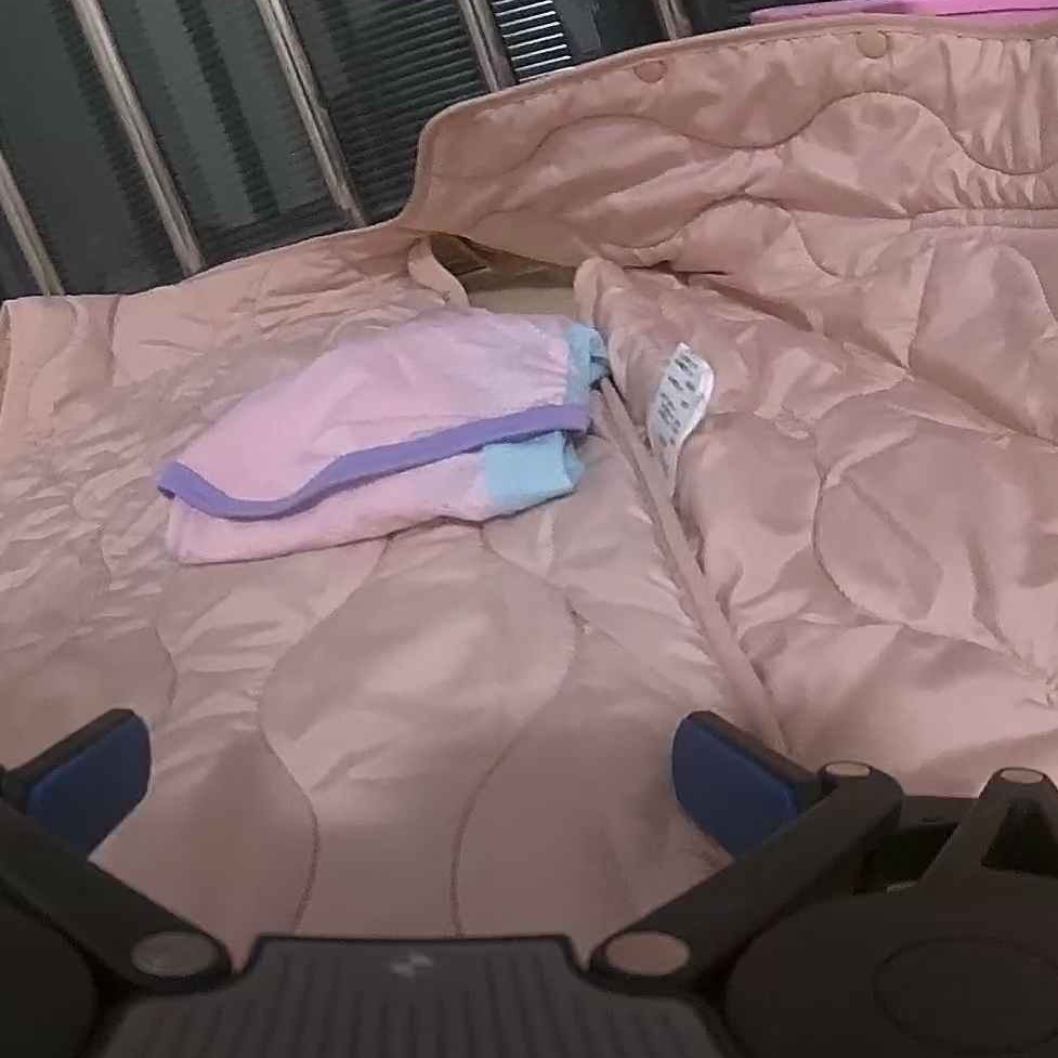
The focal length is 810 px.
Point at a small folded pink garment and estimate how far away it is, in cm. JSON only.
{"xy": [384, 438], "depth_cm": 27.0}
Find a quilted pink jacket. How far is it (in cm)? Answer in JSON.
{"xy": [904, 416], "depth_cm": 21.8}
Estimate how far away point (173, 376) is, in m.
0.540
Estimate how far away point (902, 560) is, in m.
0.173
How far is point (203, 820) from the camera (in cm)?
18.4
